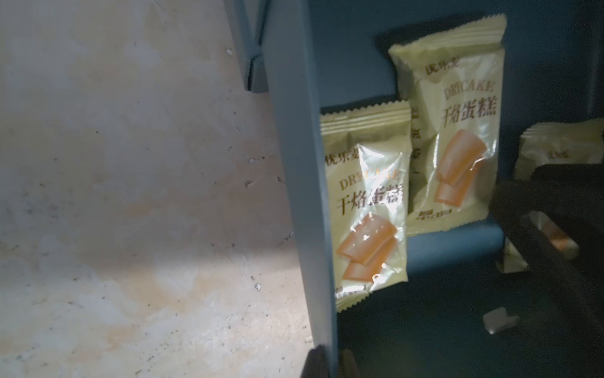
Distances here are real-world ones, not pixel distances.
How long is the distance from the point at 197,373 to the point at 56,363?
77mm

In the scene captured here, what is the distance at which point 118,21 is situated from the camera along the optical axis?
6.31 inches

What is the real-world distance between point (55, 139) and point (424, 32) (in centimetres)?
20.0

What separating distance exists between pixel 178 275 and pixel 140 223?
0.04 m

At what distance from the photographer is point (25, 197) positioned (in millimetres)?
151

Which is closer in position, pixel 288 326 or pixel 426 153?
pixel 426 153

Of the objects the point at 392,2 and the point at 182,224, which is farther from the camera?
the point at 182,224

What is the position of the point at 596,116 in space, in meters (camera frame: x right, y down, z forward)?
(0.167, -0.039, 0.138)

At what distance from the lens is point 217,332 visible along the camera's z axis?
17.1 cm

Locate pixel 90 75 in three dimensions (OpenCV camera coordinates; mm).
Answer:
(-118, -59, 157)

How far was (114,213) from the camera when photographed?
0.522ft

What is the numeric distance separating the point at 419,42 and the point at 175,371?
0.22 m

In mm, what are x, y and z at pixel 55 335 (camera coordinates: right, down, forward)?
(-140, 78, 153)

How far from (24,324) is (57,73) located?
0.13m

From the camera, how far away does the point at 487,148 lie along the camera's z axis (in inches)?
4.37

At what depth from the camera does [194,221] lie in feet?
0.55

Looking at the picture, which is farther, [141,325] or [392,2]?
[141,325]

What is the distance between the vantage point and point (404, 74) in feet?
0.36

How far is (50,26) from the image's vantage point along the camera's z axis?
0.15 m

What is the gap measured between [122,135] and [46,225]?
2.41 inches

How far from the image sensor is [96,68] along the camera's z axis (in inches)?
6.22
